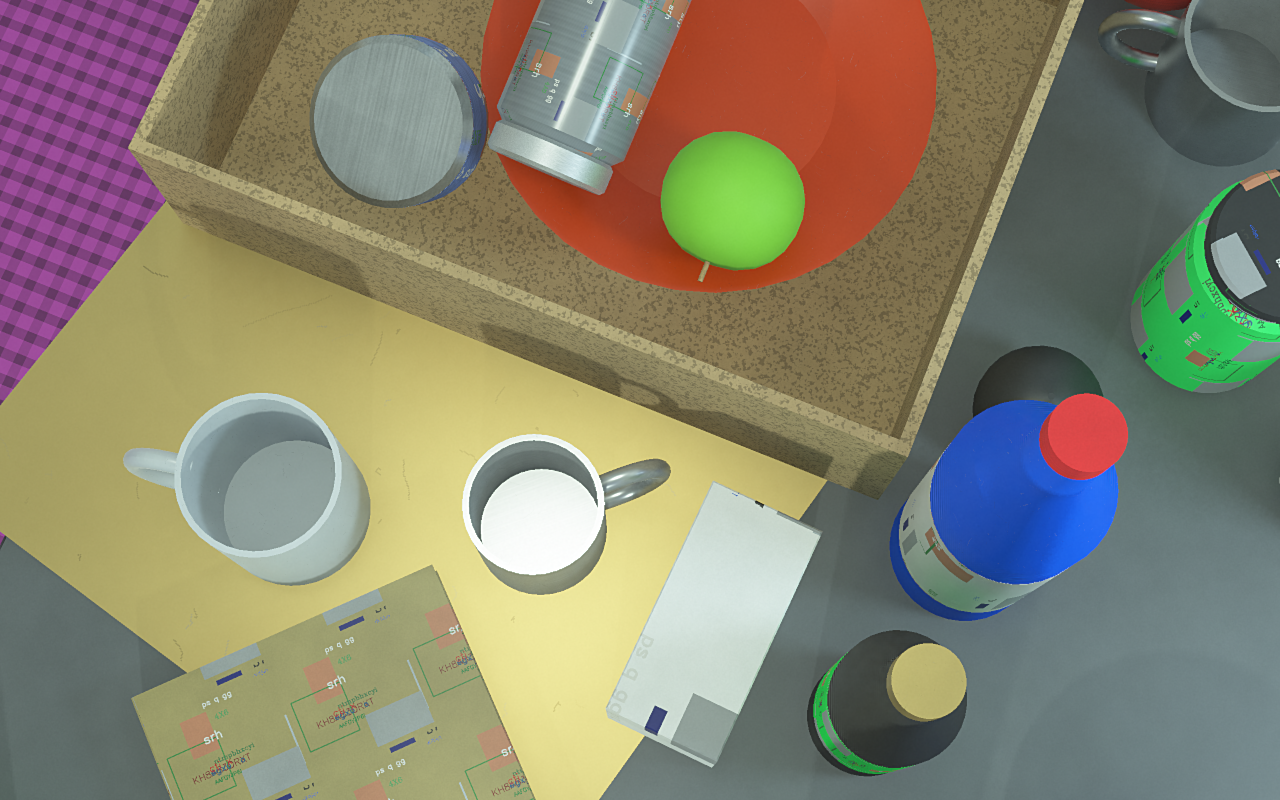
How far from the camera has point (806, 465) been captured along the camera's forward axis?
1.042m

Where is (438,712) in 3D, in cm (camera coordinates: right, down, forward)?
(-10.0, 15.6, 100.5)

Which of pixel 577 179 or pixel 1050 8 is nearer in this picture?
pixel 577 179

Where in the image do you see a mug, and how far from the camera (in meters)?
(1226,58), 1.103 meters

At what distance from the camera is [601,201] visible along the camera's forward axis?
1016 mm

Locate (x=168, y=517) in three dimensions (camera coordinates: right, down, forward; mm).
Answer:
(-246, 61, 1051)

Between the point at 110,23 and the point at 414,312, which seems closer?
the point at 414,312

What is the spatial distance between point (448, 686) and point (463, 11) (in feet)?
1.217

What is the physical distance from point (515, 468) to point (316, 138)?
19.4cm

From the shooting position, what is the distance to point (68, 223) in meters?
2.051

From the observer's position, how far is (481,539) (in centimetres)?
104.1

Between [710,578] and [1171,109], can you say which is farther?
[1171,109]

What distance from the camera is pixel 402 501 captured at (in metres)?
1.053

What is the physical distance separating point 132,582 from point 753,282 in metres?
0.356

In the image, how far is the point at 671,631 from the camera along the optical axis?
963 mm

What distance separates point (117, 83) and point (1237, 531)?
139.5 cm

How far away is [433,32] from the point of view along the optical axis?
3.629ft

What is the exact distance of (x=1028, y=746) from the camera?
1027 mm
